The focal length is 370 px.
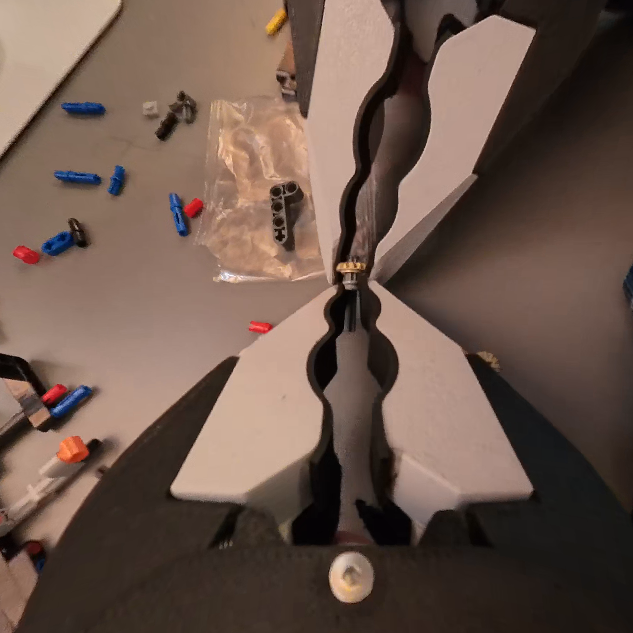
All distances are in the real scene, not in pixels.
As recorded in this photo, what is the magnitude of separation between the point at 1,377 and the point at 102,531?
6.69 inches

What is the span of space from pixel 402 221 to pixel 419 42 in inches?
2.67

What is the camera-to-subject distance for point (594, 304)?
0.489 ft

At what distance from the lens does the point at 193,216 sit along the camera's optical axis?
0.20 meters

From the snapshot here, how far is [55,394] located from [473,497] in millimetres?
181

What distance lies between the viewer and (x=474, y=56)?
0.11 meters

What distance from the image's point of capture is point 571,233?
0.527 feet

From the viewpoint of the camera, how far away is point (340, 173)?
5.28 inches

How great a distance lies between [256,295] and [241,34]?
0.18m

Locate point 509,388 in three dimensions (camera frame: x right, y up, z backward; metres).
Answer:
(0.045, -0.016, -0.079)

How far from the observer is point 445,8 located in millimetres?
121

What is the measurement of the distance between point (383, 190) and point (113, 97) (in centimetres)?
17.6

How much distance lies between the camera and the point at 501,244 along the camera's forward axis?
0.17m

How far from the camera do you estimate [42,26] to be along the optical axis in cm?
26.2

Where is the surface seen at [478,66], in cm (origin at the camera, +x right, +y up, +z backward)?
(5.0, 7.6, -10.7)

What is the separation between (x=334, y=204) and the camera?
0.14 m

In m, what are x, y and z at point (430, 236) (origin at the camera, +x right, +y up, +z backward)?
(0.057, 0.039, -0.173)

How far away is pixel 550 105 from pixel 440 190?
0.402 feet
